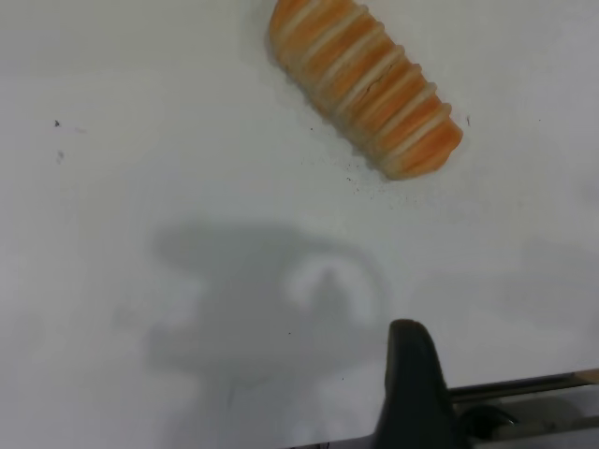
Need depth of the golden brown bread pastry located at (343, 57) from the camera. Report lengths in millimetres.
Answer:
Looks like 349 millimetres.
